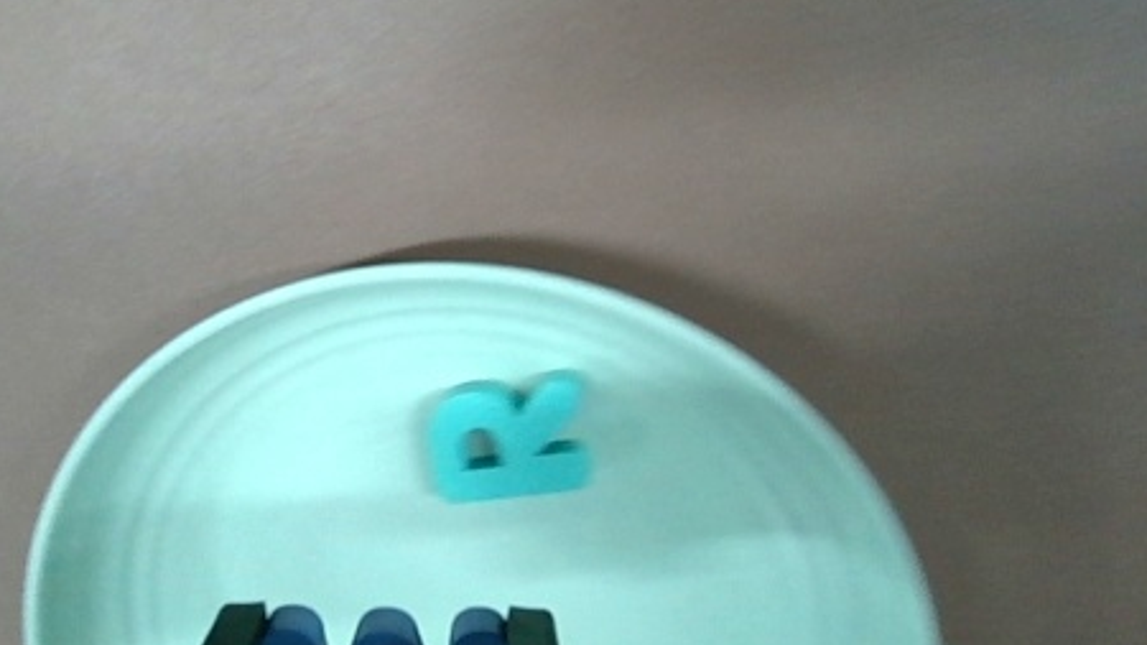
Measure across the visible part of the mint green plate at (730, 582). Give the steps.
Real size ~ 18.0 cm
Edges: (55, 483), (917, 571)
Apparent size = sqrt((917 - 55)**2 + (571 - 483)**2) = 866 px
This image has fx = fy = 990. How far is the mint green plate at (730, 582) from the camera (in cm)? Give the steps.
Distance = focal length * real size / apparent size = 990 * 18.0 / 866 = 20.6 cm
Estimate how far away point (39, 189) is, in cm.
22.7
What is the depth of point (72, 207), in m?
0.227
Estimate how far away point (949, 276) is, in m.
0.201
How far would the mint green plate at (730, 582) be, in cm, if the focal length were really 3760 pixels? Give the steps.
Distance = focal length * real size / apparent size = 3760 * 18.0 / 866 = 78.2 cm
